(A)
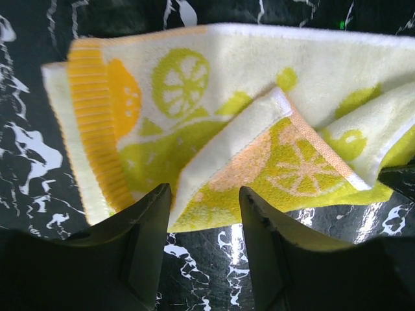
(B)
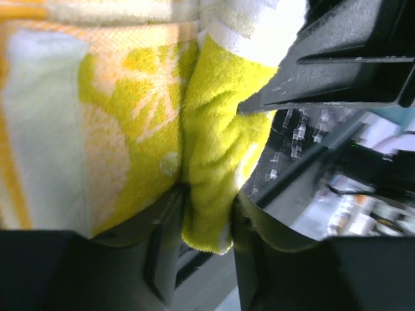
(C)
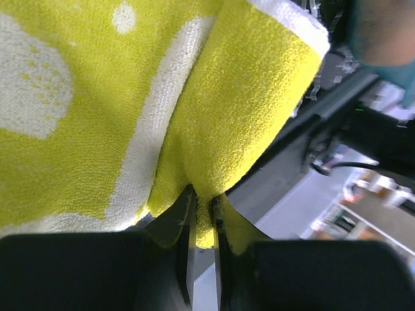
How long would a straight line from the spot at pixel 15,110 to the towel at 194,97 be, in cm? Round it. 7 centimeters
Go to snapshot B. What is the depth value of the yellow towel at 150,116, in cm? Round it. 11 centimeters
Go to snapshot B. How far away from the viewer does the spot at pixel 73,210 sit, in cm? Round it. 11 centimeters
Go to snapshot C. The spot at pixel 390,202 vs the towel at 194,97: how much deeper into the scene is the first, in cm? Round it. 269 centimeters
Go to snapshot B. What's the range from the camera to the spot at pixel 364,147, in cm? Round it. 43 centimeters
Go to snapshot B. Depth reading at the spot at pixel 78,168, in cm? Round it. 10 centimeters
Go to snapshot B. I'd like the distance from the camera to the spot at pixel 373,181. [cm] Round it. 40 centimeters
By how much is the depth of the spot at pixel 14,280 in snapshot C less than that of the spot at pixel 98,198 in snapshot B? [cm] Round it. 8 centimeters
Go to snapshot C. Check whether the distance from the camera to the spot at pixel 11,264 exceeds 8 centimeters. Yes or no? no
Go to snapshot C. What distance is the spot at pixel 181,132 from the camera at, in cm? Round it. 12 centimeters
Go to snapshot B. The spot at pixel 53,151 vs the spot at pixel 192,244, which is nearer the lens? the spot at pixel 53,151
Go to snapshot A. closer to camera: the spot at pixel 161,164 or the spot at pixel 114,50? the spot at pixel 114,50
